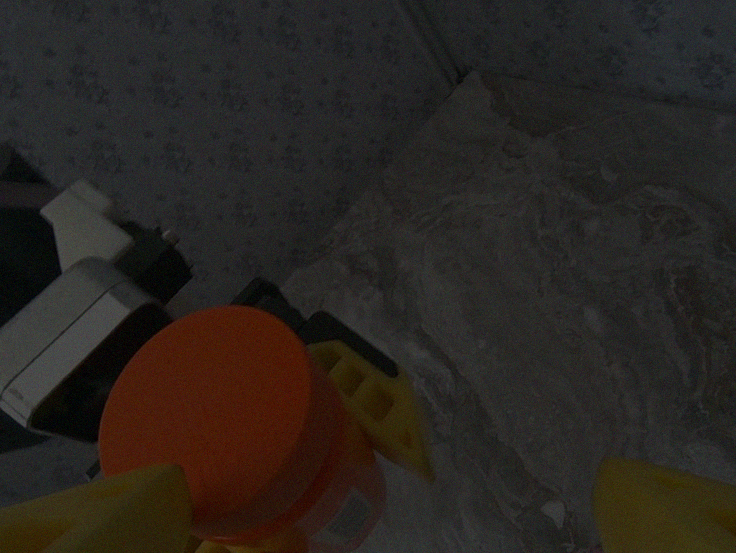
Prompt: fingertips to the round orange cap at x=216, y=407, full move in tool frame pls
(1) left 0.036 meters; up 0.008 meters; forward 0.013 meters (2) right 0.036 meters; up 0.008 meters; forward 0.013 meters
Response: 1

